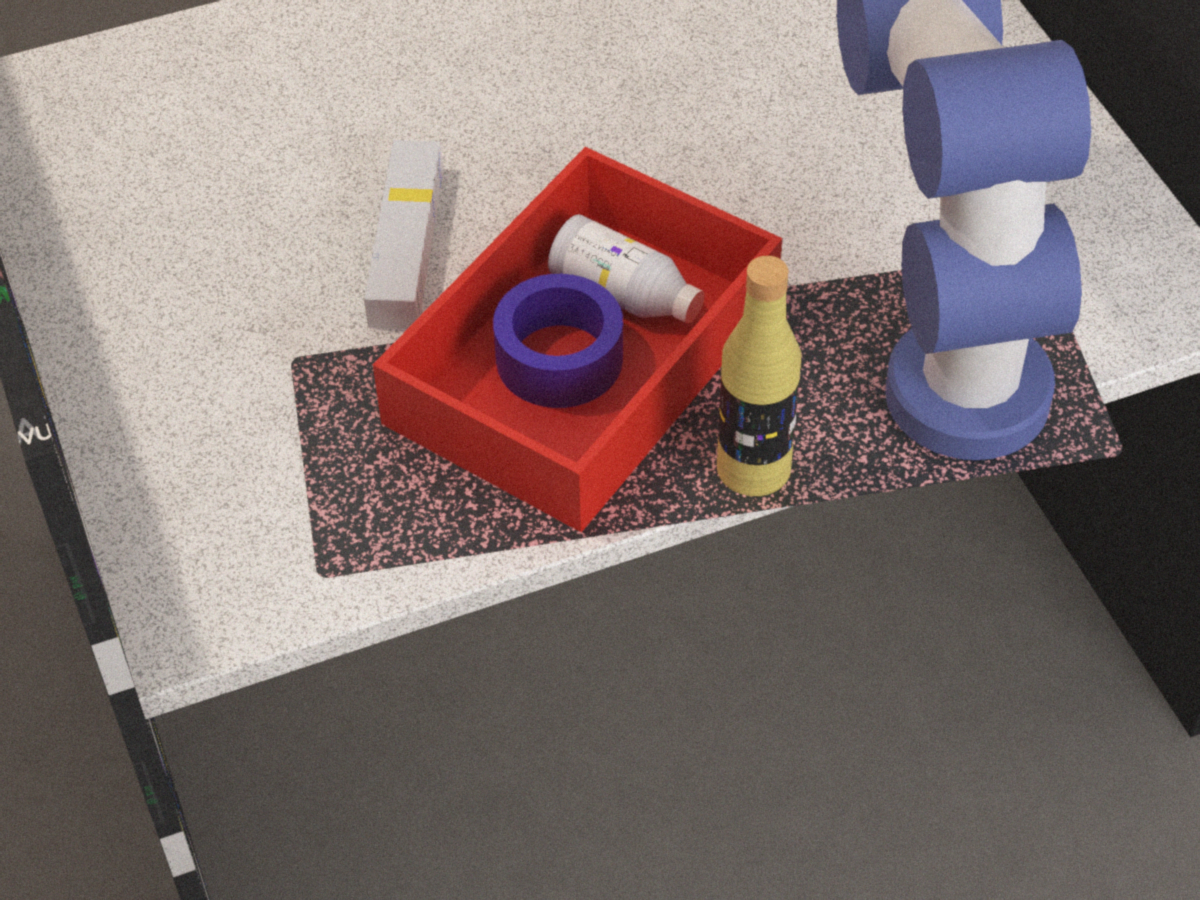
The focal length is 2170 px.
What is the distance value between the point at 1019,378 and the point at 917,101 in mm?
266

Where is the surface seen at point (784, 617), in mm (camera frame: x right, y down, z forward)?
(213, 194, 2508)

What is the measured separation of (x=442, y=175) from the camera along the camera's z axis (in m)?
1.968

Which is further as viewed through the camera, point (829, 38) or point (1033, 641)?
point (1033, 641)

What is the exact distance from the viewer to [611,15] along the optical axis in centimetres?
210.5

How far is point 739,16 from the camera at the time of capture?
2.102m

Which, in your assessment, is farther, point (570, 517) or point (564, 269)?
point (564, 269)

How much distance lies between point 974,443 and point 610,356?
302 mm

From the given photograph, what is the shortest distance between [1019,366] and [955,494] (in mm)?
898

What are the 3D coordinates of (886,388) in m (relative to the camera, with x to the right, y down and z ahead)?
(0.236, -0.051, 1.790)

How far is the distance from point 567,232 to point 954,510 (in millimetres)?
920

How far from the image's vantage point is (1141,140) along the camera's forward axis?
6.922 feet

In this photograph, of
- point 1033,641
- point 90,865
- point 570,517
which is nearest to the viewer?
point 570,517

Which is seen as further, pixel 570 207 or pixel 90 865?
pixel 90 865

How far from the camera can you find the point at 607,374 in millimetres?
1788

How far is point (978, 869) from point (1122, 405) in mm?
517

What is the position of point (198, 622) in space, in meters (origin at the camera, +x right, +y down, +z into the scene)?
(-0.309, 0.133, 1.669)

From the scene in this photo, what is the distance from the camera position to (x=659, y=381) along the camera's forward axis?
171.6 cm

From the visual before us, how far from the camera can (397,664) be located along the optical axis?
2474mm

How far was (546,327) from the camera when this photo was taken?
1.849m

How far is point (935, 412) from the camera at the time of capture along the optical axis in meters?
1.744

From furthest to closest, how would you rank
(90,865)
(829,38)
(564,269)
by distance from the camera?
(90,865), (829,38), (564,269)

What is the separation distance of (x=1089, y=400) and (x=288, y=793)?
1.030 meters
